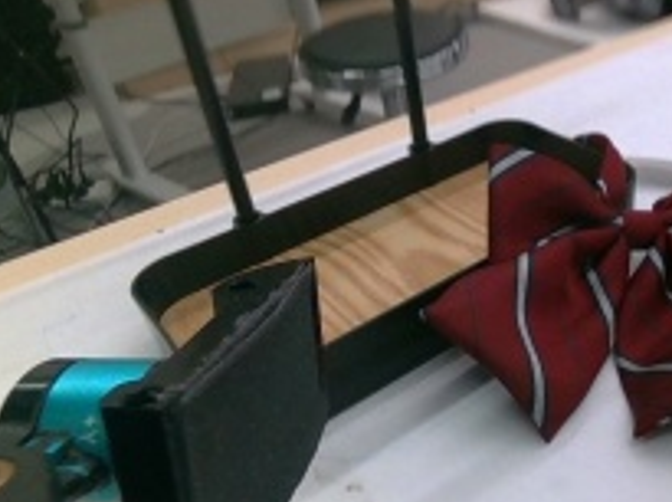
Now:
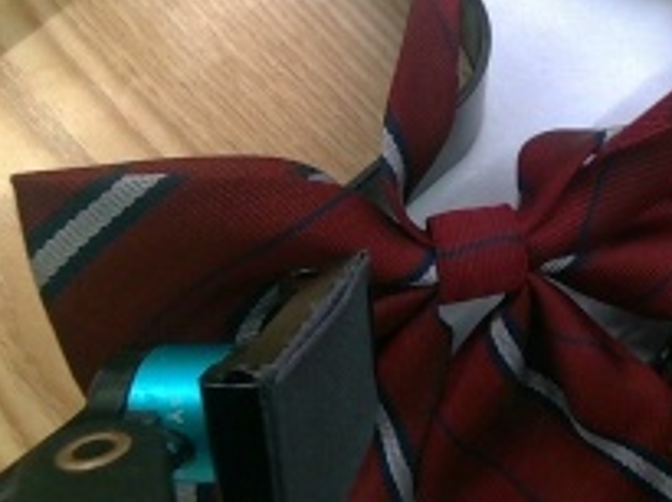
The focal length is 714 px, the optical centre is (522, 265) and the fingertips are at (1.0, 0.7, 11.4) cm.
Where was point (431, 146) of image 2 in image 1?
[618, 194]
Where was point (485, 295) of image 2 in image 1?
[647, 244]
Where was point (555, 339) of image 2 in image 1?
out of view
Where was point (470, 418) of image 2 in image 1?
[643, 296]
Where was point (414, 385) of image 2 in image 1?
[616, 278]
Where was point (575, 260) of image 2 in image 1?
out of view
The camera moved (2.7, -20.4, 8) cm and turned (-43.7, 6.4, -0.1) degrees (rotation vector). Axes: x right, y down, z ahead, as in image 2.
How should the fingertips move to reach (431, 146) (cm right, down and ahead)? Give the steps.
Match in image 1: (618, 194)
Lens distortion: small
With the camera's turn undone = (618, 194) rotated by (43.7, -6.4, 0.1) degrees = (562, -561)
Shift in y = -561 - 146 = -707 px
Pixels from centre = -561 - 265 = -826 px
Depth = (focal length * move down - pixels from centre * move ahead) / shift = (714 * (-20.4) - (-826) * 8) / (-707) = (-14565.6 - (-6608)) / (-707) = -7957.6 / (-707) = 11.3 cm
Right of the camera = (x - centre x) * depth / focal length = (431 - 522) * 11.3 / 714 = -1.4 cm
Down from the camera = (y - centre y) * depth / focal length = (146 - 265) * 11.3 / 714 = -1.9 cm
Offset = (right, down, depth) - fingertips = (-1.4, -1.9, 11.3) - (1.0, 0.7, 11.4) = (-2.4, -2.6, -0.1) cm
Between the fingers? no
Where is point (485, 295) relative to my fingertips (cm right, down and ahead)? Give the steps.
Match in image 1: (647, 244)
Lens distortion: small
With the camera's turn undone = (647, 244) rotated by (43.7, -6.4, 0.1) degrees = (597, -452)
Shift in y = -452 - 295 = -747 px
Pixels from centre = -452 - 265 = -717 px
Depth = (focal length * move down - pixels from centre * move ahead) / shift = (714 * (-20.4) - (-717) * 8) / (-747) = (-14565.6 - (-5736)) / (-747) = -8829.6 / (-747) = 11.8 cm
Right of the camera = (x - centre x) * depth / focal length = (485 - 522) * 11.8 / 714 = -0.6 cm
Down from the camera = (y - centre y) * depth / focal length = (295 - 265) * 11.8 / 714 = 0.5 cm
Offset = (right, down, depth) - fingertips = (-0.6, 0.5, 11.8) - (1.0, 0.7, 11.4) = (-1.6, -0.2, 0.4) cm
Between the fingers? maybe
